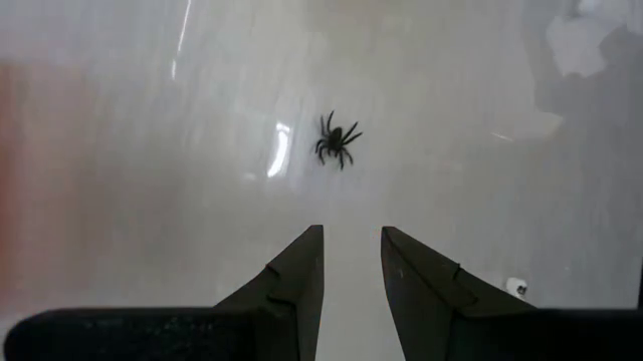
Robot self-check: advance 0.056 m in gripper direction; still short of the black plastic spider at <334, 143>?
yes
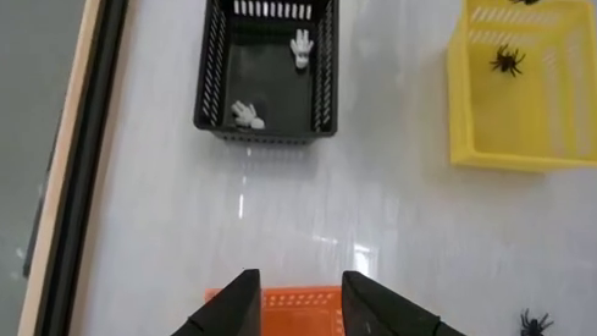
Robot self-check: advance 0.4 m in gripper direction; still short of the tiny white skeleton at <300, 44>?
no
